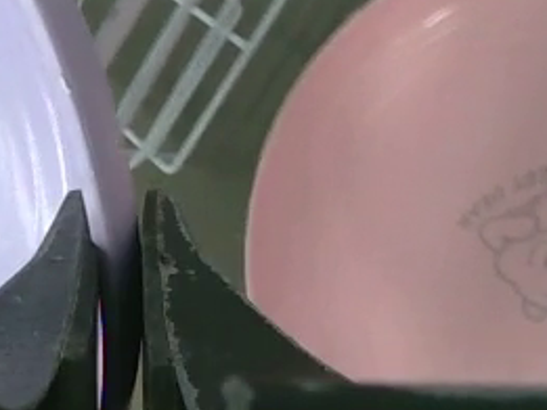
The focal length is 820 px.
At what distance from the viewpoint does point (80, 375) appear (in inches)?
2.83

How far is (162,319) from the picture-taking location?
9.0cm

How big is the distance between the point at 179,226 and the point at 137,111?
10.79 inches

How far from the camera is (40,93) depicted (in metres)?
0.143

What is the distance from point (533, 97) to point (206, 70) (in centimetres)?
14.2

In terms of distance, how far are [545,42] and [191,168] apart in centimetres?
15.7

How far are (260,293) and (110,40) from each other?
16.2 cm

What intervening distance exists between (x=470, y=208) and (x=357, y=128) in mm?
48

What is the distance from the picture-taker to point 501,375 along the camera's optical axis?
11.06 inches

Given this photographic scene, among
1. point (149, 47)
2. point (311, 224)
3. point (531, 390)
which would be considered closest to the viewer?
point (531, 390)

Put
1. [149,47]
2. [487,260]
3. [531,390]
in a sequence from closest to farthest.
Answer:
[531,390]
[487,260]
[149,47]

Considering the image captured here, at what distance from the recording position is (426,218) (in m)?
0.299

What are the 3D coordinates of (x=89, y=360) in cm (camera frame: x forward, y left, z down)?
(7.7, 1.7, 1.4)

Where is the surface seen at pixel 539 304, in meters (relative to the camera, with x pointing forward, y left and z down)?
(0.279, -0.082, 0.030)

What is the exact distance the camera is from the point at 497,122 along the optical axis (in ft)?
0.953

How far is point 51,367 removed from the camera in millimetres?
74

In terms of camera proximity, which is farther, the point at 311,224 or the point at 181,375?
the point at 311,224

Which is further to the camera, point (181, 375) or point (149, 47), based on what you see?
point (149, 47)

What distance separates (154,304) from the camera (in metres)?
0.095

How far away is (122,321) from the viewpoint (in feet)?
0.292

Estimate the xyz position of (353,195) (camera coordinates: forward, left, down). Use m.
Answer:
(0.308, -0.028, -0.004)

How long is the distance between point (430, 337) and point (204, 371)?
8.95 inches
